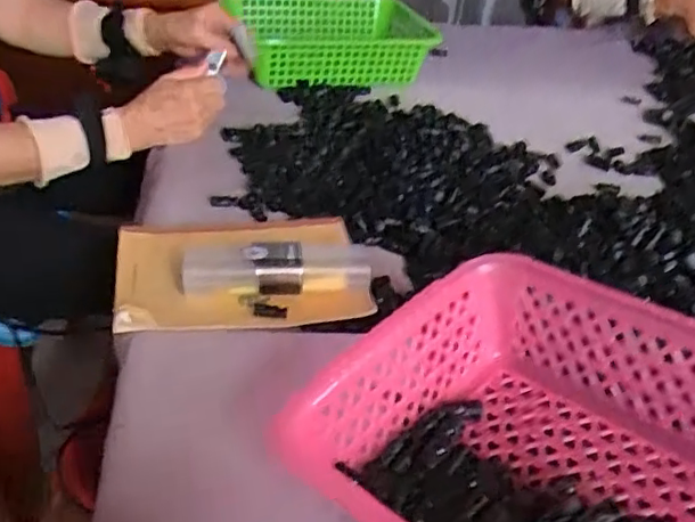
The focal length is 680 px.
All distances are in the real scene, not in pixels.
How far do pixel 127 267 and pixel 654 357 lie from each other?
415mm

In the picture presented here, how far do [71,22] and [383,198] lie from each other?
48.6 centimetres

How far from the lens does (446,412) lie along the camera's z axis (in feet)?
1.475

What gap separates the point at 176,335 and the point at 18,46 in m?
0.642

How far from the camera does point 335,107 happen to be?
89.5 cm

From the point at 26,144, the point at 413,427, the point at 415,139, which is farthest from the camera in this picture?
the point at 415,139

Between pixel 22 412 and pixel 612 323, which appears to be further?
pixel 22 412

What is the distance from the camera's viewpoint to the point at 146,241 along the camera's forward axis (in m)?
0.608

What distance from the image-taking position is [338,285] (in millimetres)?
567

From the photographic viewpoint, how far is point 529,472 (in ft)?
1.358

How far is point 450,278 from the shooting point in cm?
46.3

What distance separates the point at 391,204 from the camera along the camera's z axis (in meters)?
0.689

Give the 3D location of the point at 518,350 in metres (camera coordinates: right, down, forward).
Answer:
(0.119, 0.062, 0.477)

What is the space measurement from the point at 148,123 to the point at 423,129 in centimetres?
31.2

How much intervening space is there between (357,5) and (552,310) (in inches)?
29.96

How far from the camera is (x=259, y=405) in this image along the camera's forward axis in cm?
47.7

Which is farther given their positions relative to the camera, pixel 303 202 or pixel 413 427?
pixel 303 202

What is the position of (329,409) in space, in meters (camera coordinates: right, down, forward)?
(-0.011, 0.088, 0.402)

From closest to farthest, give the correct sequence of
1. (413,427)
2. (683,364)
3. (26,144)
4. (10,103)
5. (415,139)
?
(683,364), (413,427), (26,144), (415,139), (10,103)

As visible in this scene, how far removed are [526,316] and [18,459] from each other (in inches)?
25.84

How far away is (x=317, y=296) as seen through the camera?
22.22 inches

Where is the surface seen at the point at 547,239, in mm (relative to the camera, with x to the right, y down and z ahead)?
(173, -18, 595)
